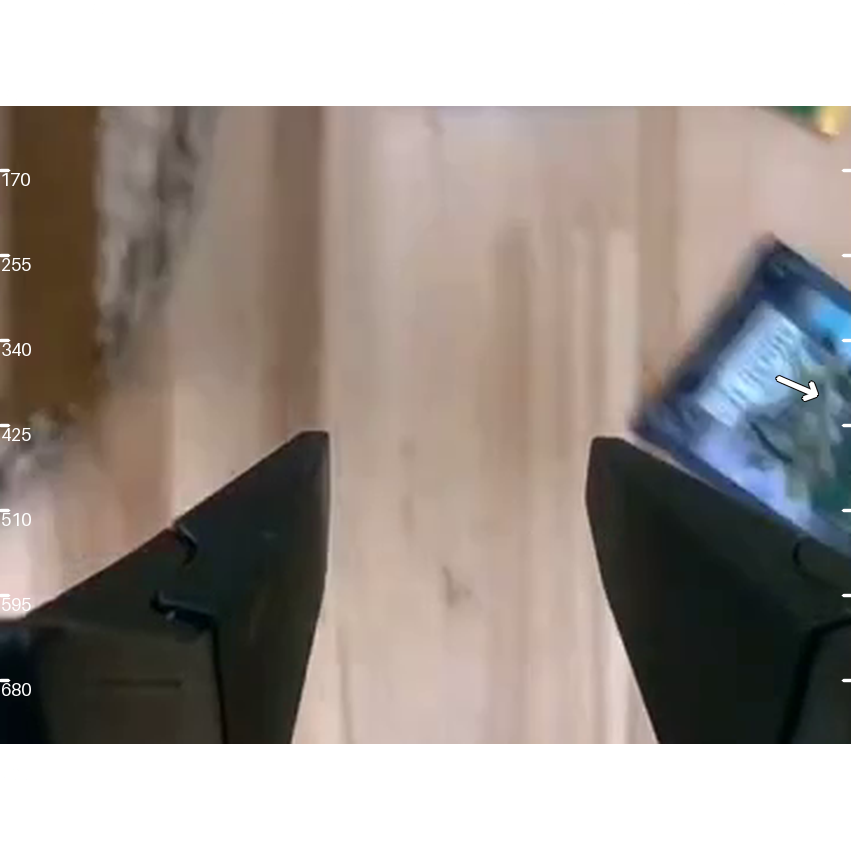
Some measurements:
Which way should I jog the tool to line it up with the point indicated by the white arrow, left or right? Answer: Right.
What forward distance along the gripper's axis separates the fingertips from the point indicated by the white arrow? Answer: 3.6 inches.
